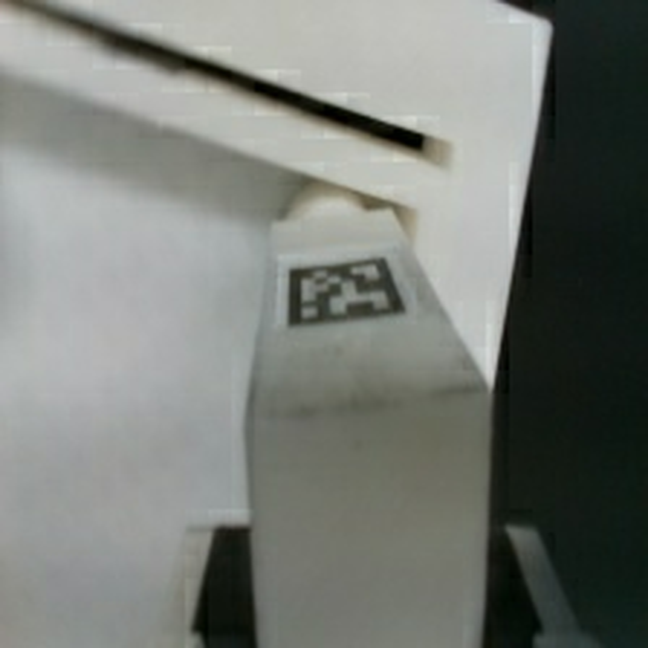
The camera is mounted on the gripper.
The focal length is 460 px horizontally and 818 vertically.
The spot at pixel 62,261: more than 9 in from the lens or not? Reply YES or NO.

NO

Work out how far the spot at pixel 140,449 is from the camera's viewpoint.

Approx. 15.3 cm

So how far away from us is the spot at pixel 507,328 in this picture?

Approx. 15.4 cm

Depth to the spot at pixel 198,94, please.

Approx. 10.9 cm

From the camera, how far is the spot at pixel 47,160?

Approx. 13.6 cm

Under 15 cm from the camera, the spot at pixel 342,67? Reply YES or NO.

YES

